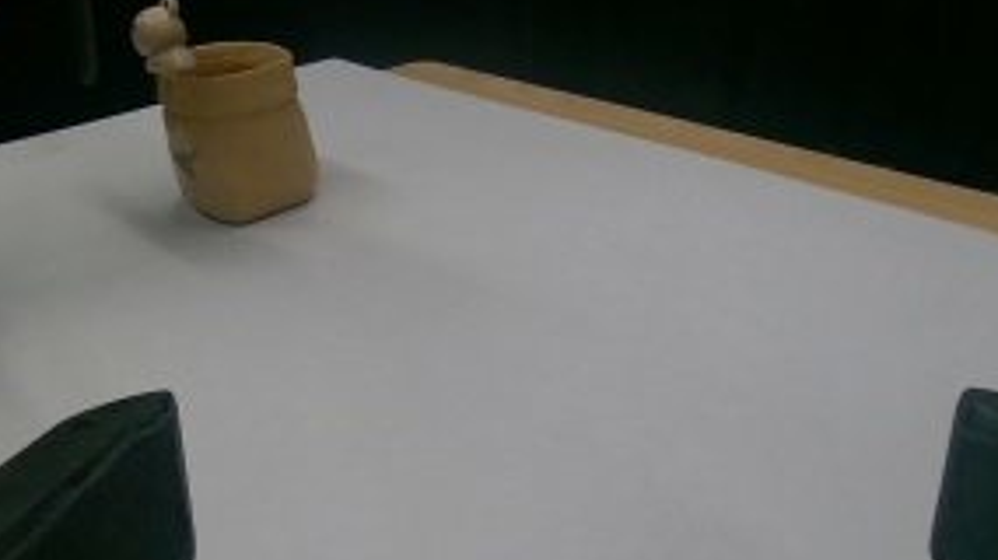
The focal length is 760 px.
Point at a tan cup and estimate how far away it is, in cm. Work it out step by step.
Pixel: (236, 113)
Endpoints: (169, 147), (302, 115)
Span in the image = √((302 − 169)² + (147 − 115)²) = 137 px
True span ≈ 7.1 cm
Depth = focal length × true span ÷ span in the image = 760 × 7.1 ÷ 137 = 39.4 cm
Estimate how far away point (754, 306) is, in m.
0.323
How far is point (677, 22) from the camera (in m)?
1.334
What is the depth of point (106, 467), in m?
0.072
